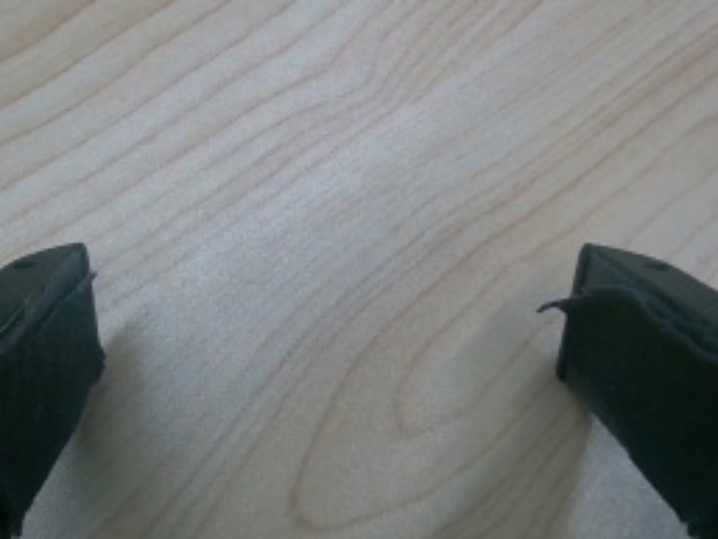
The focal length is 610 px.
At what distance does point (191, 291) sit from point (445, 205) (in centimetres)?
5.1

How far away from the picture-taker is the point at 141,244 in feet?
0.357

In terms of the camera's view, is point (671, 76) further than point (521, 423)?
Yes

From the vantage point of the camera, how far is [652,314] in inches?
3.12

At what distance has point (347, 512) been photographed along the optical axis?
92mm

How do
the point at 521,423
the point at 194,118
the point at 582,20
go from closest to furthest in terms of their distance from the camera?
the point at 521,423
the point at 194,118
the point at 582,20

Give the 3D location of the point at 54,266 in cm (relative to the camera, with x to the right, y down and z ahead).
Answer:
(-4.1, 0.0, 7.8)

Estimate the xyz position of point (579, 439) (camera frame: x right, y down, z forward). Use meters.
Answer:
(0.035, 0.028, 0.102)

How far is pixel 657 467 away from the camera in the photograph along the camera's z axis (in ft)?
0.258

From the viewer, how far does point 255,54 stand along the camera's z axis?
133 mm

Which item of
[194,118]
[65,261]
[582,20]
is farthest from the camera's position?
[582,20]

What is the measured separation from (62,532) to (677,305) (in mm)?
90

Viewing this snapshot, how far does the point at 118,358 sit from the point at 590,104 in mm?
109

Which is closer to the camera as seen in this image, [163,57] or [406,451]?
[406,451]

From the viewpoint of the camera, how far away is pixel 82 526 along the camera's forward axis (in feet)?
0.282

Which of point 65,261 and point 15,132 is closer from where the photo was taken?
point 65,261

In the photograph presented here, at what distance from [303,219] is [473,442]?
5.0cm

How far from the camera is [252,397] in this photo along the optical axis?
0.098 metres

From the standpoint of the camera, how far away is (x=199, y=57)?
132 millimetres

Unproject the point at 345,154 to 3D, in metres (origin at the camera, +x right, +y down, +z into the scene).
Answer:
(-0.003, -0.023, 0.123)

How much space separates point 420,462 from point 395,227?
0.043 meters

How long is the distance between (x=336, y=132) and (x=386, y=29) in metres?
0.032

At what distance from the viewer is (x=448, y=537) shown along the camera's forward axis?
92 millimetres
